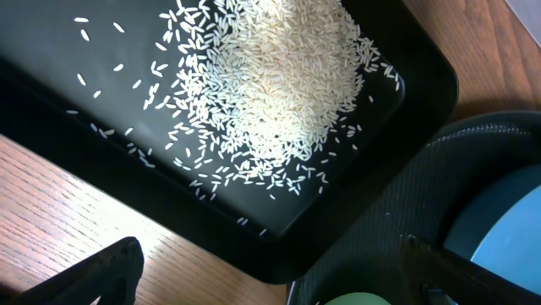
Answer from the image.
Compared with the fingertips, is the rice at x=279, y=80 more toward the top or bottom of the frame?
Top.

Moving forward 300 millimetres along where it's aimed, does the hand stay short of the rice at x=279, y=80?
No.

